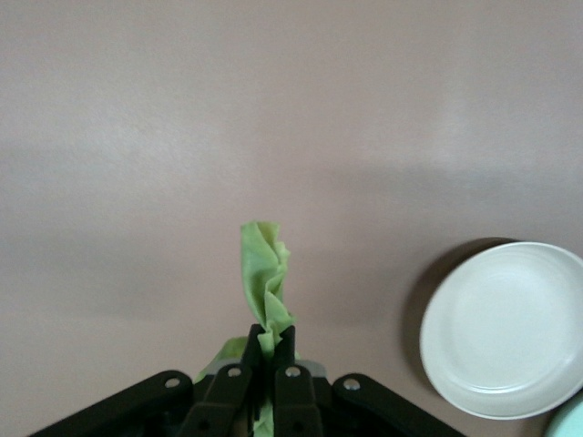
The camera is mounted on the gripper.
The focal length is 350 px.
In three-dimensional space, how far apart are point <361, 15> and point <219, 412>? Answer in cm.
About 35.1 cm
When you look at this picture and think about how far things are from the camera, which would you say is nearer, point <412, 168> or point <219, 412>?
Point <219, 412>
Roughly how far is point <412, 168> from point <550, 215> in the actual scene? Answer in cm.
About 15.9 cm
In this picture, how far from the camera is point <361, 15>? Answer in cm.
About 33.0 cm
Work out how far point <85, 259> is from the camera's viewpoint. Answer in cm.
About 35.6 cm
